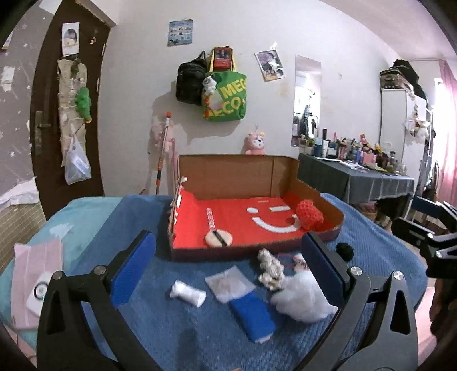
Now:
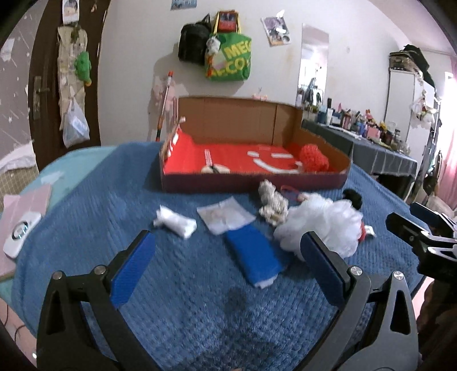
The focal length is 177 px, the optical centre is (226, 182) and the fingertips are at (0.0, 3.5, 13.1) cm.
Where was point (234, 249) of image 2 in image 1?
[238, 314]
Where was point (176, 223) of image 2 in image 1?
[190, 296]
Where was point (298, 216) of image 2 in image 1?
[291, 287]
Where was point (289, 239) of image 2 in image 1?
[283, 306]
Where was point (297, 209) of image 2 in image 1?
[290, 280]
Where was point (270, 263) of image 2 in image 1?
[267, 324]
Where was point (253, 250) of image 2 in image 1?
[254, 315]
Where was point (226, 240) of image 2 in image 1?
[231, 307]
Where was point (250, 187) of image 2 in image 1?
[251, 253]
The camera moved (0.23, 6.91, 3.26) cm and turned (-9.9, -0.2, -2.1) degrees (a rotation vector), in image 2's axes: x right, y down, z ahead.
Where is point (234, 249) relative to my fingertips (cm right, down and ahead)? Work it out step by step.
Match in image 1: (238, 314)
Lens distortion: too large to triangulate
Depth ≈ 17.4 cm
Right of the camera ≈ 0.8 cm
Down from the camera ≈ 6.9 cm
From the fingertips = (right, down, depth) - fingertips = (0.8, 6.9, 17.4) - (0.0, 3.5, 13.1) = (0.8, 3.4, 4.3) cm
Between the fingers? no
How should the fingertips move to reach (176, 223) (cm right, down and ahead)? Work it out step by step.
Match in image 1: (190, 296)
Lens distortion: too large to triangulate
Depth ≈ 18.9 cm
Right of the camera ≈ -5.6 cm
Down from the camera ≈ 4.6 cm
From the fingertips = (right, down, depth) - fingertips = (-5.6, 4.6, 18.9) - (0.0, 3.5, 13.1) = (-5.6, 1.1, 5.8) cm
Between the fingers? no
